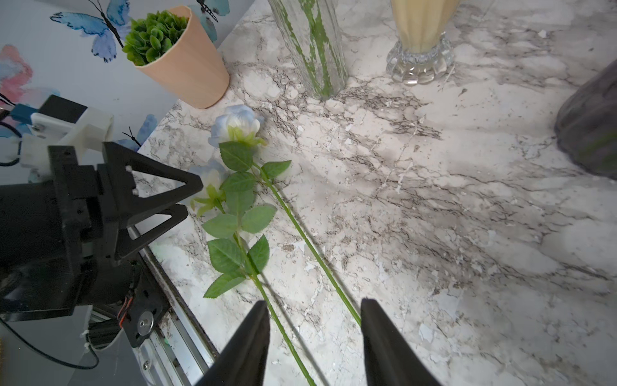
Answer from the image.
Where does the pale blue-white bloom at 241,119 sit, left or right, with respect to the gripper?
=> Left.
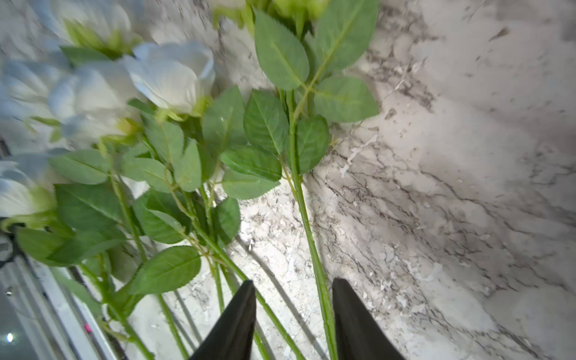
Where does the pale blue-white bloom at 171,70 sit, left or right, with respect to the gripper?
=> Left.
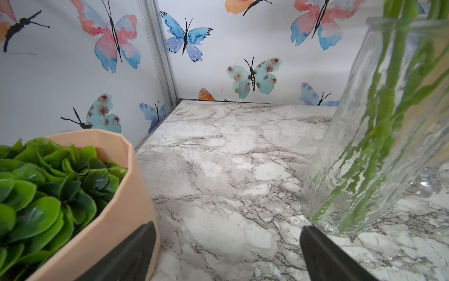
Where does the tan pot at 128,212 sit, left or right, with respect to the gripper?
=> Left.
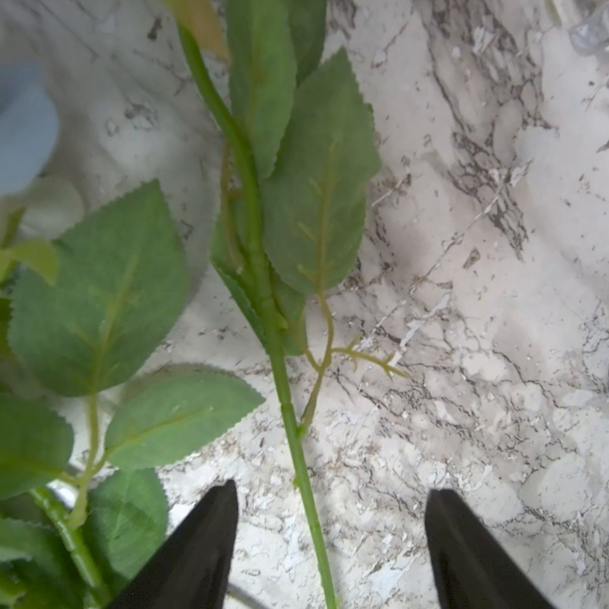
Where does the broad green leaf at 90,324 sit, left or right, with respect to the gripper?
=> Left.
